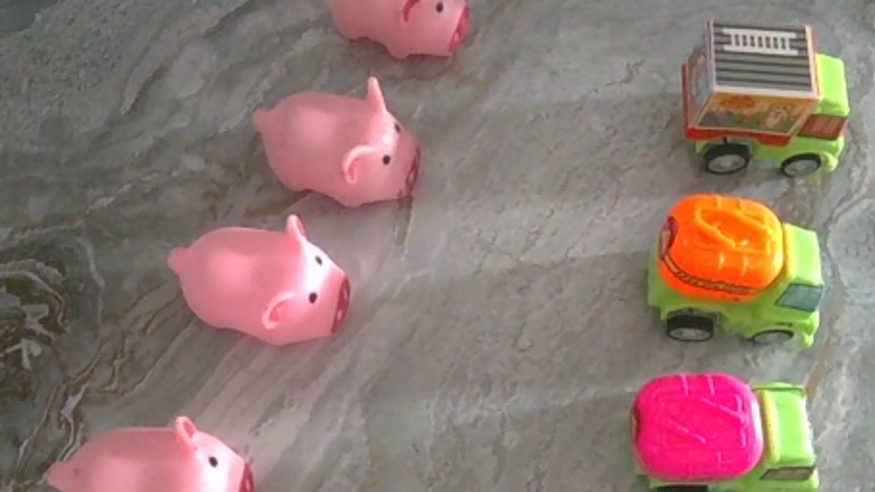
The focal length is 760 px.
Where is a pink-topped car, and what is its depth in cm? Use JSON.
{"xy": [725, 433], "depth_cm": 17.6}
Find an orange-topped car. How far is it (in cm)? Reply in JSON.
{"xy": [739, 269], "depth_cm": 18.9}
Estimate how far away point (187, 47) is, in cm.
26.6
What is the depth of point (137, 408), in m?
0.221
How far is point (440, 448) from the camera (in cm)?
21.3
